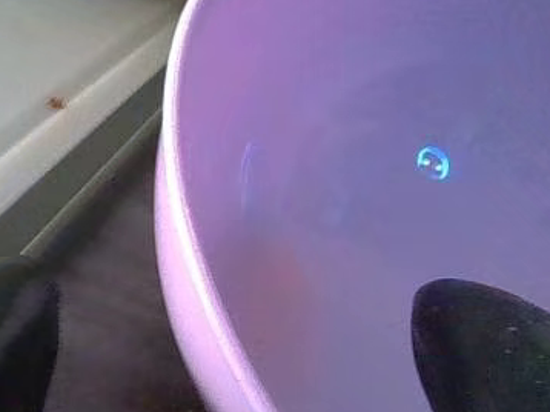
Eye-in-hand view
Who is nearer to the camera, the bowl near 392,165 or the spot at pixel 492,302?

spot at pixel 492,302

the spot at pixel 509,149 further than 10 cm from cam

yes

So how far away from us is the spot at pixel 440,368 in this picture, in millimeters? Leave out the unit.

93

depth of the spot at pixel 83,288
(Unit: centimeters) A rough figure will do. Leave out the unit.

14

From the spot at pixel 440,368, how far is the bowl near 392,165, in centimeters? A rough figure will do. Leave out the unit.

9

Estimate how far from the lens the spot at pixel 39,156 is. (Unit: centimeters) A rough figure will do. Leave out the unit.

13

